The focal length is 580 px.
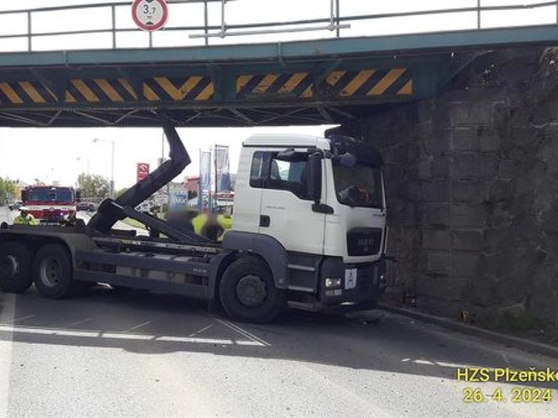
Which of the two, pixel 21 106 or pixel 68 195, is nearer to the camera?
pixel 21 106

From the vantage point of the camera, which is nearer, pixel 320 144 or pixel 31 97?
pixel 320 144

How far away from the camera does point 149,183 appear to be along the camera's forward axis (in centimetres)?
1231

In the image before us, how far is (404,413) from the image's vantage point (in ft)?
17.6

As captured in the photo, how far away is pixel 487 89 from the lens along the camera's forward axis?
10130 mm

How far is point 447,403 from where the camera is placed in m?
5.72

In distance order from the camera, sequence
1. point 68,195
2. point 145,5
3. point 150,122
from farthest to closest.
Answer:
point 68,195, point 150,122, point 145,5

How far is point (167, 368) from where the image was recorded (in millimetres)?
6723

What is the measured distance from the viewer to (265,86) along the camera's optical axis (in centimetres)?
1182

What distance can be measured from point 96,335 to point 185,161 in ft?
16.0

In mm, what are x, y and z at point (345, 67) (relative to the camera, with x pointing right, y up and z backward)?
(1281, 2730, -11274)

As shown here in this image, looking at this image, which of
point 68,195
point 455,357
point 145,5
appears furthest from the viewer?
point 68,195

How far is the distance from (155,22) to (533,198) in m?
7.41

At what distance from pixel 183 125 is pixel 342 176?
6.63 m

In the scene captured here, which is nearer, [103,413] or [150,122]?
[103,413]

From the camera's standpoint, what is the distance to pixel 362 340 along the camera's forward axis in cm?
861

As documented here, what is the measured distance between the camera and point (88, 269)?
1129 centimetres

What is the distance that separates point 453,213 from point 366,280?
2071 millimetres

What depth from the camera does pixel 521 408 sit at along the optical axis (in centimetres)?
566

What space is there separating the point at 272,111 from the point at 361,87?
2706 mm

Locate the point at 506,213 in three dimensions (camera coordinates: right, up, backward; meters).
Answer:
(3.74, -0.08, -9.72)

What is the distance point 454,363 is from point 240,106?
689cm

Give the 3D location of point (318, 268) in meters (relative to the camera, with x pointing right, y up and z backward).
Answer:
(0.60, -0.89, -8.87)
